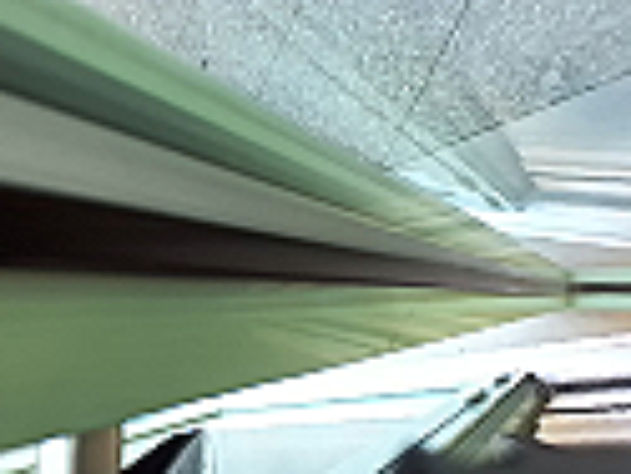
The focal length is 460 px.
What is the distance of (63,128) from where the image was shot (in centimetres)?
12.2

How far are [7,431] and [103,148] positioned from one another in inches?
3.06

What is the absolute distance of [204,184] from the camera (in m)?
0.16

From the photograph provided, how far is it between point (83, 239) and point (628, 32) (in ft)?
3.38

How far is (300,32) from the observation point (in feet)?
4.00

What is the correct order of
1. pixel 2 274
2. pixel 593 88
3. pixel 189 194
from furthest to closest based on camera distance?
pixel 593 88, pixel 189 194, pixel 2 274

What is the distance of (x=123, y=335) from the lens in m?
0.12

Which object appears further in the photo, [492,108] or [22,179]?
[492,108]

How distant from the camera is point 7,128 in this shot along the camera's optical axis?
0.11m

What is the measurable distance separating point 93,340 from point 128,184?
0.05 meters

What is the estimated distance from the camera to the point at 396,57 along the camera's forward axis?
1087mm

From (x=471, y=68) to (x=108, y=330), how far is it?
105.2 centimetres

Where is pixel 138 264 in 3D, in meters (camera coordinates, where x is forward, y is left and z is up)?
(0.136, 0.054, -0.009)

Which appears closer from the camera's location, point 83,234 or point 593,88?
point 83,234

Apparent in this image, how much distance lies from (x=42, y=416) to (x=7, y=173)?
0.06 m

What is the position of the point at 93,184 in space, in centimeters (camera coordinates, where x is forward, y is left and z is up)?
(12.5, 6.3, 1.5)

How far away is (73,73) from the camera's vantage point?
12.3cm

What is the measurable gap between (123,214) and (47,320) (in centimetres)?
3.8

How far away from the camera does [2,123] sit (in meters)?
0.11

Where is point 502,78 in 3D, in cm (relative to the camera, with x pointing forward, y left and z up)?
(98.8, -39.2, 33.7)

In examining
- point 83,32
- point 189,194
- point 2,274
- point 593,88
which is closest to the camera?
point 2,274

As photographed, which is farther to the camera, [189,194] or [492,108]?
[492,108]

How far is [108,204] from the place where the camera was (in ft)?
0.42
